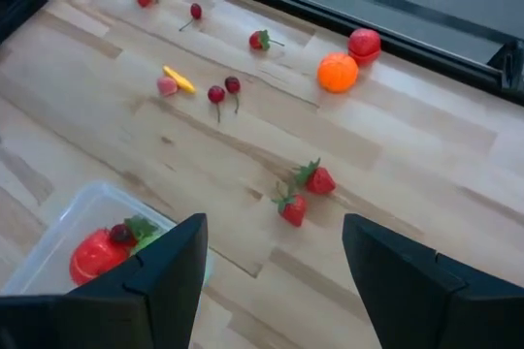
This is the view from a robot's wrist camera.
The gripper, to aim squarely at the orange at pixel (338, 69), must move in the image up.
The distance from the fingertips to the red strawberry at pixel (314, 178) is 257 millimetres.
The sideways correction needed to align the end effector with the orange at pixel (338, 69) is 97 millimetres to the right.
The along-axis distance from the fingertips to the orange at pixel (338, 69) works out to 330 millimetres.
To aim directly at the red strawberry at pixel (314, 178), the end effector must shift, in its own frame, down.
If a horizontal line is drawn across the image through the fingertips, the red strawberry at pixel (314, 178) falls above it.
